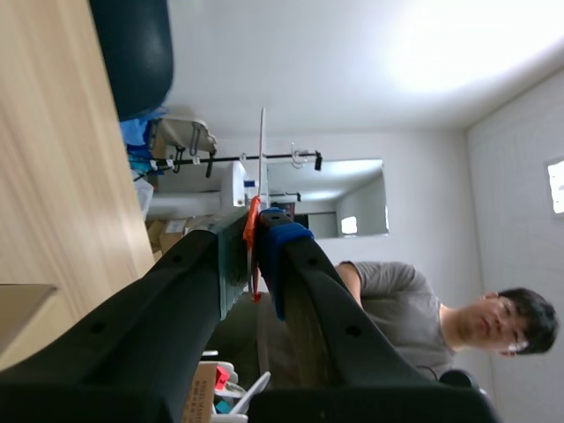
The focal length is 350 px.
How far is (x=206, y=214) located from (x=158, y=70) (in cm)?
185.2

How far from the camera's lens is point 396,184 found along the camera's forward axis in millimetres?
2564

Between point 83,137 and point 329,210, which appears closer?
point 83,137

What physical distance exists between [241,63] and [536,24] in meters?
1.28

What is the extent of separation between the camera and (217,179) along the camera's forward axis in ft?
7.90

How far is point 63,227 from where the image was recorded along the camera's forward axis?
0.34 m

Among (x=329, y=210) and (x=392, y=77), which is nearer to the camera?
(x=392, y=77)

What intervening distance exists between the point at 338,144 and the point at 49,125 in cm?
236.3

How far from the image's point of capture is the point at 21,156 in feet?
0.95

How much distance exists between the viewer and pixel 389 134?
2579 mm

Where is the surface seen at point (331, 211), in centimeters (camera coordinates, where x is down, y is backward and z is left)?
(2.2, -300.3, -38.7)

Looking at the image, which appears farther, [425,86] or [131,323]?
[425,86]

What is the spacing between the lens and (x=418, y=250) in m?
2.54

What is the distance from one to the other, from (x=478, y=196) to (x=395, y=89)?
3.717ft

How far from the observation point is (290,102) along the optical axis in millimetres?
2035

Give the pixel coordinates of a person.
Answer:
[400, 304]

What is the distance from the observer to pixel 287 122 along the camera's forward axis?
2.31 m

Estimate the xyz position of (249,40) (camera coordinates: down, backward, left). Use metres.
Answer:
(-0.712, -1.449, 0.158)
